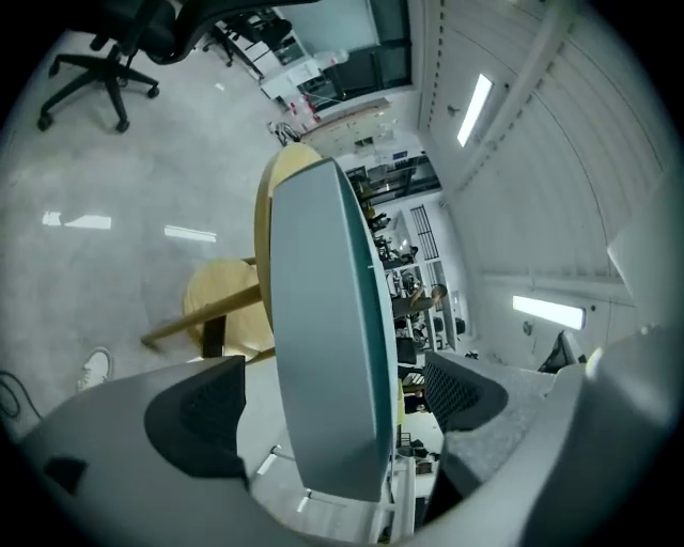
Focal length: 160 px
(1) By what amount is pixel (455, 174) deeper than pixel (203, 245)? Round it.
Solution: 1.9 m
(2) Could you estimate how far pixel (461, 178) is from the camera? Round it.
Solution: 2.8 m
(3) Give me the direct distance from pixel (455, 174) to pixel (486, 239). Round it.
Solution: 1.6 m
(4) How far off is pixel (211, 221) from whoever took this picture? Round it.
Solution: 1.1 m
